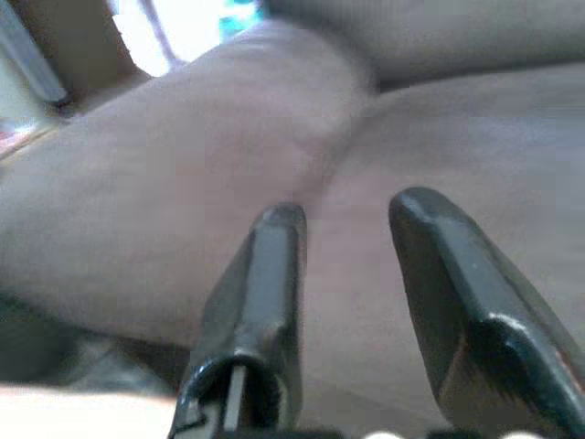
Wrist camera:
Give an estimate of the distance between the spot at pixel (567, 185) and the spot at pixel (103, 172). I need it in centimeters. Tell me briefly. They're about 33.9 cm apart.
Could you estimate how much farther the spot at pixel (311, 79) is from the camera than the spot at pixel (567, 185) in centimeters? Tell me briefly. About 7.4 cm further away.
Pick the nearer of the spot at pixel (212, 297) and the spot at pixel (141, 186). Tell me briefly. That's the spot at pixel (212, 297).
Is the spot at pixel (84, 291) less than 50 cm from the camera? yes
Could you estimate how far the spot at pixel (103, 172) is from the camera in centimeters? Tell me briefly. Roughly 25.0 cm.
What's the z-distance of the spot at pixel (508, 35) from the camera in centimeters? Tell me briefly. It's about 51.3 cm away.
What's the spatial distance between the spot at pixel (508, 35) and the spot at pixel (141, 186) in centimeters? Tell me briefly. Close to 53.3 cm.
